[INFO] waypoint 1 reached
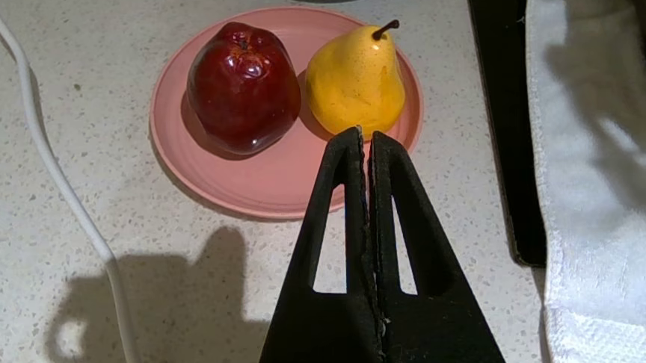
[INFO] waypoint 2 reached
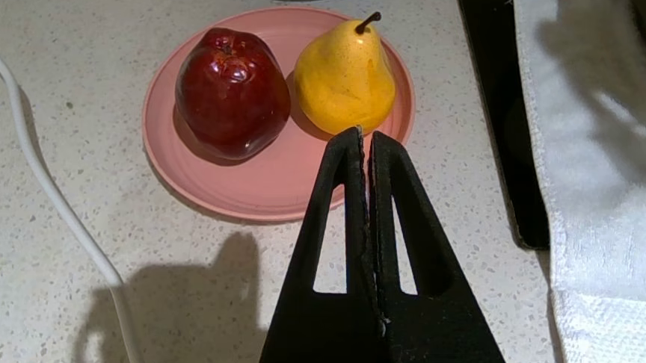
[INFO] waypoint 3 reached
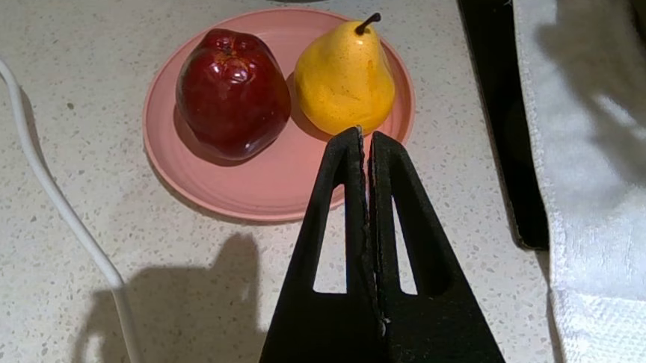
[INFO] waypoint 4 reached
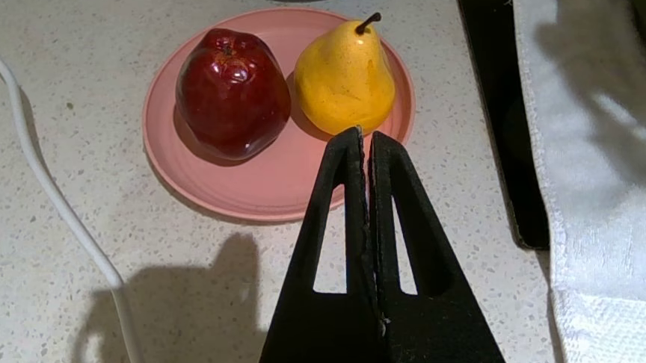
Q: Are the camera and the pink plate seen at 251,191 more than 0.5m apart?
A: No
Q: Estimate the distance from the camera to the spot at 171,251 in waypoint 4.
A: 0.304m
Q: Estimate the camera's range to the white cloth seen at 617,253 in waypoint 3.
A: 0.299m
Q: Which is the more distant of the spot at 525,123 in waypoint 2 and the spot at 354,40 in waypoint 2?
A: The spot at 525,123 in waypoint 2
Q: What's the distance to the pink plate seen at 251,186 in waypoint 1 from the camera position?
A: 0.322m
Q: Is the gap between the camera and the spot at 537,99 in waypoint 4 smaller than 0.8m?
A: Yes
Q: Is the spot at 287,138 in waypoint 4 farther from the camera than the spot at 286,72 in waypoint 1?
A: Yes
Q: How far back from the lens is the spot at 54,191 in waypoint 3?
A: 0.324m
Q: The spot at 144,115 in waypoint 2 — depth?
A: 0.331m
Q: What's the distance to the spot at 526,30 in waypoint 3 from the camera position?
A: 0.407m
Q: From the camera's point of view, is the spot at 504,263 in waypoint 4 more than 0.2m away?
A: Yes
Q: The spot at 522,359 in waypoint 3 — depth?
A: 0.276m
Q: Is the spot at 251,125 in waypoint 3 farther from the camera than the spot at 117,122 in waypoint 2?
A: No
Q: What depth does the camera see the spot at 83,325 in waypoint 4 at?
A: 0.279m
